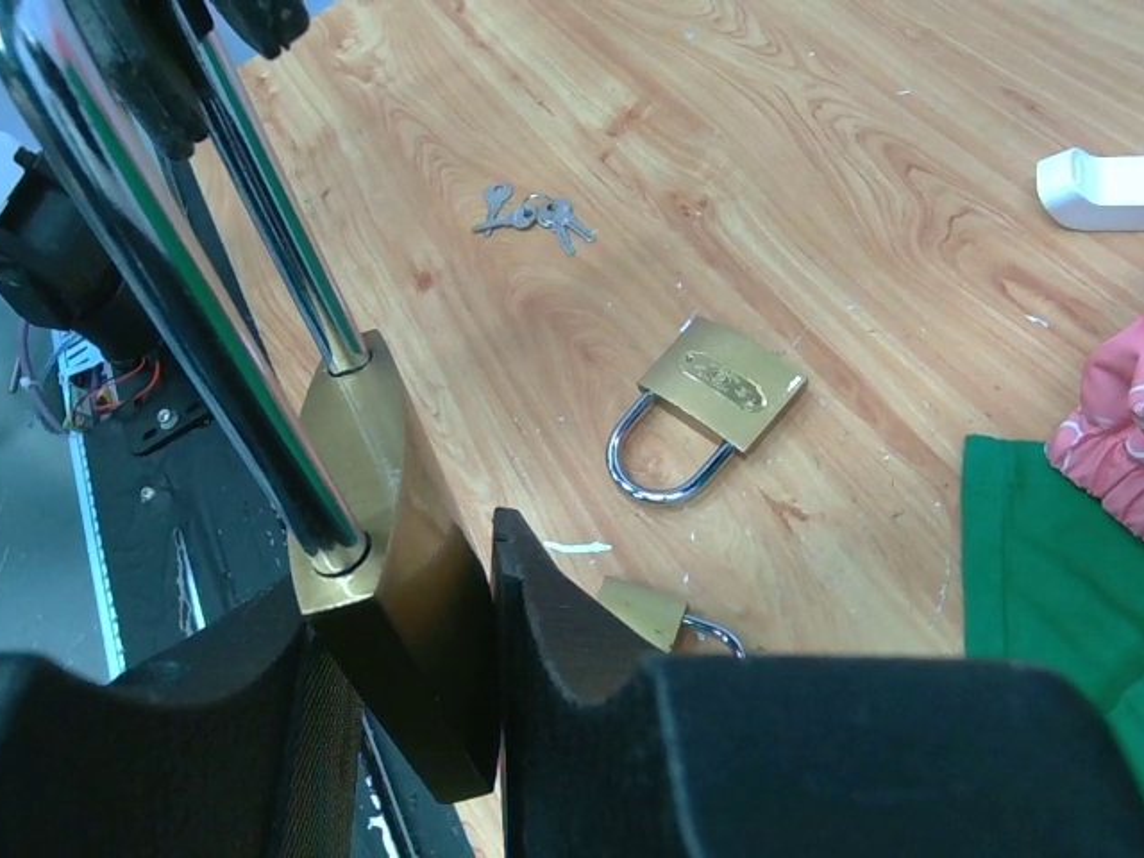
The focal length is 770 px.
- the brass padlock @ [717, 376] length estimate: 9.9 cm
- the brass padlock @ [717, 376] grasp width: 6.0 cm
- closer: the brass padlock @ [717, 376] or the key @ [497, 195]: the brass padlock
